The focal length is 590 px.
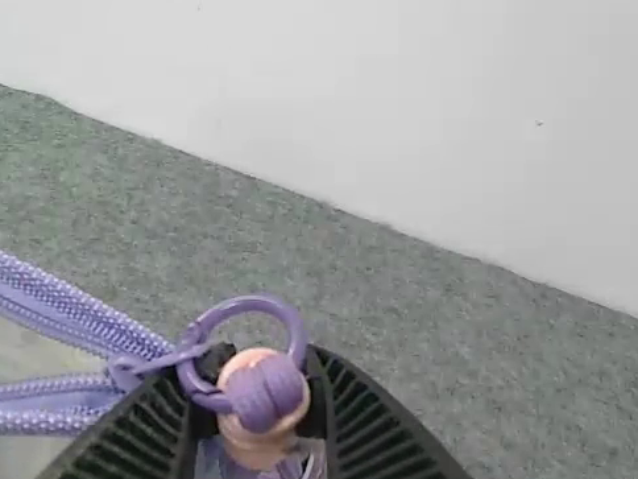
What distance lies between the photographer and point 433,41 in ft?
1.391

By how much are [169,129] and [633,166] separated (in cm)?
37.2

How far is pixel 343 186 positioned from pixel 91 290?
0.225 m

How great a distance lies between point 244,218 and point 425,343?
172 millimetres

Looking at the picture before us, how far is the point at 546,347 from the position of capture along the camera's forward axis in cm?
45.7

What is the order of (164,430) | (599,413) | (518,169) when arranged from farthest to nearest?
(518,169) → (599,413) → (164,430)

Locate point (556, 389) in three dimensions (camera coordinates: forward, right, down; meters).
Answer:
(0.426, 0.169, 0.107)

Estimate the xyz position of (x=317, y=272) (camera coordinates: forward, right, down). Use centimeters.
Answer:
(45.3, -0.2, 2.5)

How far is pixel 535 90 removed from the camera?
428mm

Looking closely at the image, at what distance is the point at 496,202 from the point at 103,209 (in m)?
0.309

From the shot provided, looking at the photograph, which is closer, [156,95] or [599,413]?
[599,413]

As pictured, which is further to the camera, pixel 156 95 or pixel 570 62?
pixel 156 95

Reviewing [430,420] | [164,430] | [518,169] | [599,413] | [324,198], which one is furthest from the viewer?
[324,198]

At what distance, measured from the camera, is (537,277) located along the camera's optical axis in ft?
1.699

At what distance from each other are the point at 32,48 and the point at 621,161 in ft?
1.576

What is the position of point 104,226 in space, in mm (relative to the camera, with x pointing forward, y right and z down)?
(432, -156, -10)

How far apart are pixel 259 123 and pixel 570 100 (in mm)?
237

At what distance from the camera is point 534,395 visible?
41.6 centimetres

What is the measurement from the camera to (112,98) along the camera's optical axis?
514 millimetres

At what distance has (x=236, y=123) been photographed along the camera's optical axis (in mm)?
499

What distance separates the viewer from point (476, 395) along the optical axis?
0.403m

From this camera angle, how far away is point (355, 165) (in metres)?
0.497

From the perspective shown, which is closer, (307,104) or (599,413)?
(599,413)
